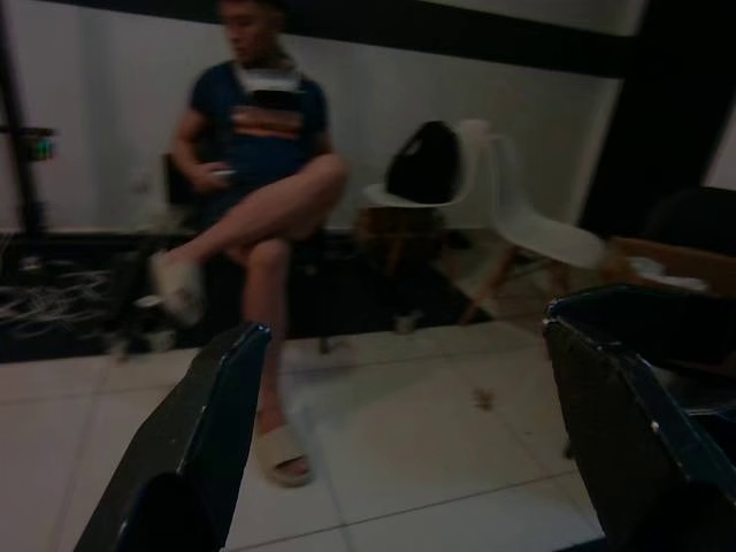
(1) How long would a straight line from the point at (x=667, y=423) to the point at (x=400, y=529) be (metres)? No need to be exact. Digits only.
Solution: 1.04
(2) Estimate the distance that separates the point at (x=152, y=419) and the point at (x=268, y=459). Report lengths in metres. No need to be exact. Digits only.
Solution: 1.08
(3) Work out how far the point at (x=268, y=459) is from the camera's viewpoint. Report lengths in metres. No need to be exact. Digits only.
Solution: 1.06
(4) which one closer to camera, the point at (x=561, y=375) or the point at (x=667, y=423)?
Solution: point at (x=667, y=423)
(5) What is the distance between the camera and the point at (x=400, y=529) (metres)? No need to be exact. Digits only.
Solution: 0.98
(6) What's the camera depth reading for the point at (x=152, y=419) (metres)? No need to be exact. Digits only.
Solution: 0.08
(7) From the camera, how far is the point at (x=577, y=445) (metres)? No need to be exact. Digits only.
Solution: 0.09
